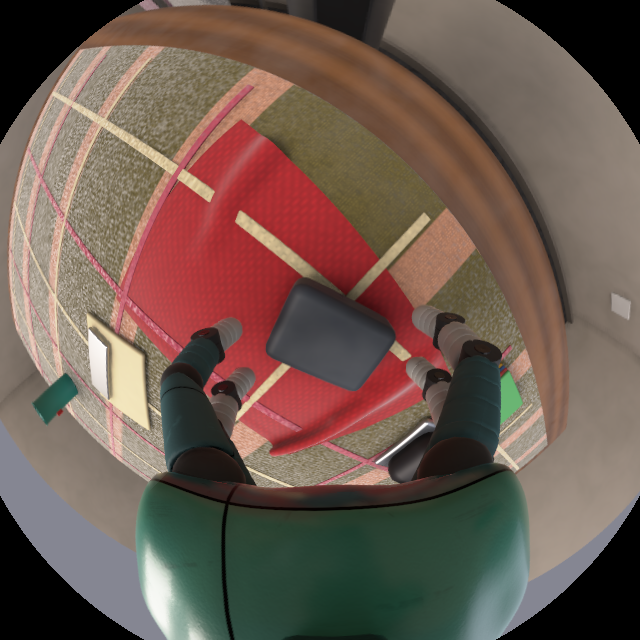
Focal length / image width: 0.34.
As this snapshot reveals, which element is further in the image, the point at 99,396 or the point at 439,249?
the point at 99,396

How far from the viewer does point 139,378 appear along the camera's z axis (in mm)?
201

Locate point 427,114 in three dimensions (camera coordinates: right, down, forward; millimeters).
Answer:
(87, -167, 107)

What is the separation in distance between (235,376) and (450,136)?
9.78 inches

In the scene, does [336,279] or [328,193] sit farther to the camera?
[336,279]

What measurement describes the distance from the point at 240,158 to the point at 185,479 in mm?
180

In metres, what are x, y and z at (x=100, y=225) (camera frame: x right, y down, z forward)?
(-0.240, -0.103, 0.137)

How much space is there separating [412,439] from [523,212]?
0.279 meters

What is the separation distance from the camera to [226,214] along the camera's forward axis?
0.139 metres

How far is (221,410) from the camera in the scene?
4.01 inches

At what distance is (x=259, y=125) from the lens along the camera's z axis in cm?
11.6

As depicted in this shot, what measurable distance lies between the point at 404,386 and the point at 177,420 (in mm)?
186

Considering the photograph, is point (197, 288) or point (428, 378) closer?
point (428, 378)

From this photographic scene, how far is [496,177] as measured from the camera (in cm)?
12.2

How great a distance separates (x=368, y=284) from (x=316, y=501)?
151 millimetres

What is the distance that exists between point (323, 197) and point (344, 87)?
10.4 centimetres

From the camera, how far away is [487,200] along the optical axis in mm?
132

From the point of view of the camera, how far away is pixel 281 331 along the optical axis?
0.462 feet

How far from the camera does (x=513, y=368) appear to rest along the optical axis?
196 mm

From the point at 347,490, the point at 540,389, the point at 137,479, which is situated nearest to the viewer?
the point at 347,490

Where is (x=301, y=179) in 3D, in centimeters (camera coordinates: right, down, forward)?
(-1.3, -9.9, 13.3)

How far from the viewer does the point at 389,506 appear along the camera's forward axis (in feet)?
0.078

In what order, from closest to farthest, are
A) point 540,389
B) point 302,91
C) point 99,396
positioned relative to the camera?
point 302,91, point 540,389, point 99,396
